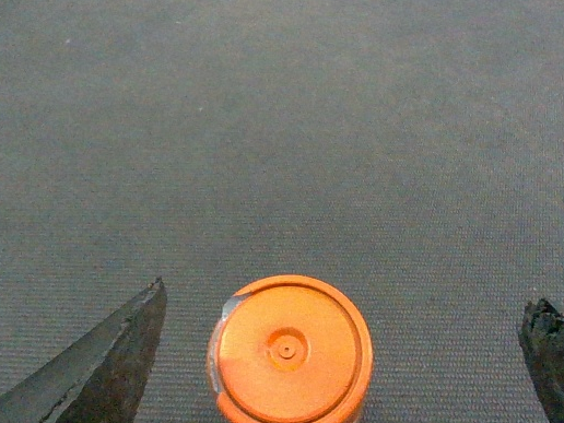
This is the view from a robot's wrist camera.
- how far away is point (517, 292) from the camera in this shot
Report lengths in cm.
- Around 21.5 cm.
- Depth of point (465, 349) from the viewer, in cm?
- Around 19.8 cm.
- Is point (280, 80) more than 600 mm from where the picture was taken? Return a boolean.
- False
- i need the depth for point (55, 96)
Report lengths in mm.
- Around 360 mm.
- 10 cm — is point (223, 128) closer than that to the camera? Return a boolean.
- False
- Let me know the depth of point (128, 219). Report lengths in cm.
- Around 26.2 cm.
